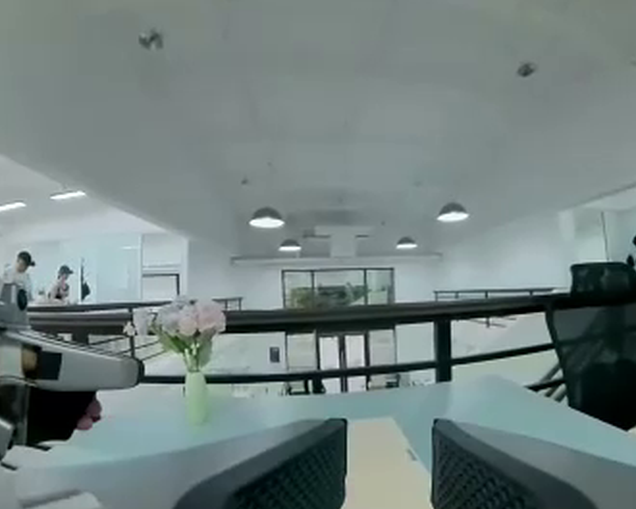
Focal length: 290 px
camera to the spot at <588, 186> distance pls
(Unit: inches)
105.6 inches
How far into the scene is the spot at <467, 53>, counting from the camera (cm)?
255.2 centimeters
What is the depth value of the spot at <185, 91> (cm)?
317.5 centimeters
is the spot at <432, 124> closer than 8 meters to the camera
Yep
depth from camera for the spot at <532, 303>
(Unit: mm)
948 millimeters
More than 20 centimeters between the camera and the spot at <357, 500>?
Yep
